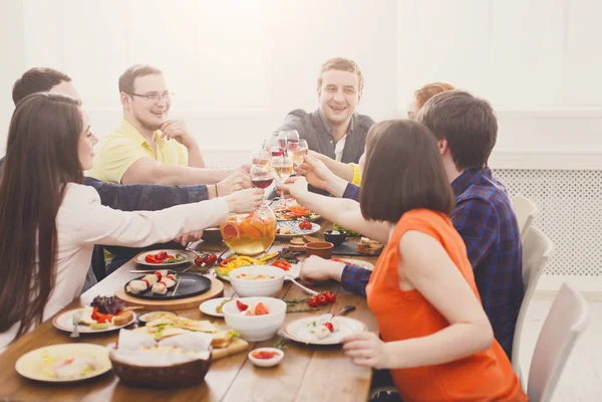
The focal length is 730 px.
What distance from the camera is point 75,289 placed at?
2160mm

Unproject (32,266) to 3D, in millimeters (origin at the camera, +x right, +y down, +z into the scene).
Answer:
(-741, 181, 2020)

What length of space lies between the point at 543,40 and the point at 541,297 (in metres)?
1.64

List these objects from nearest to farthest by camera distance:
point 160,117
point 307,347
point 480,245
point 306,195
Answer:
point 307,347 → point 480,245 → point 306,195 → point 160,117

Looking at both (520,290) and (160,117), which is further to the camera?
(160,117)

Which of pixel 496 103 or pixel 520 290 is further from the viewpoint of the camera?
pixel 496 103

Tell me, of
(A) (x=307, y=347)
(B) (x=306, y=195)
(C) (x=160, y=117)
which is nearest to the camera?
(A) (x=307, y=347)

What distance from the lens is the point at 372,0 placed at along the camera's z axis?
466 centimetres

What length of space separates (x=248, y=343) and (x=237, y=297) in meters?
0.32

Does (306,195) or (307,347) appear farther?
(306,195)

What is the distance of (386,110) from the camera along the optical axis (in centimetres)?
472

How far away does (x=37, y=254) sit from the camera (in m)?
2.03

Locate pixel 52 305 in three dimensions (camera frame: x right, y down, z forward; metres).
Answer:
(-0.71, 0.30, 2.09)

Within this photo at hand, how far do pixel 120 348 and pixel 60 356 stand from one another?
0.18 meters

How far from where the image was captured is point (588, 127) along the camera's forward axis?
4605mm

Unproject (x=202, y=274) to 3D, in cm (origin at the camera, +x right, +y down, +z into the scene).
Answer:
(-29, 22, 217)

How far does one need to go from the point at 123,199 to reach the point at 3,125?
9.07ft

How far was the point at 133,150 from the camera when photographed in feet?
10.9

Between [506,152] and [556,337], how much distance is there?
2.97 m

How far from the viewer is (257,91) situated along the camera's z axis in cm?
508

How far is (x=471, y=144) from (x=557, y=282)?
297 cm

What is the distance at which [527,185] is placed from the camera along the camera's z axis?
4.66 m

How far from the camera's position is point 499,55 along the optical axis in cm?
475
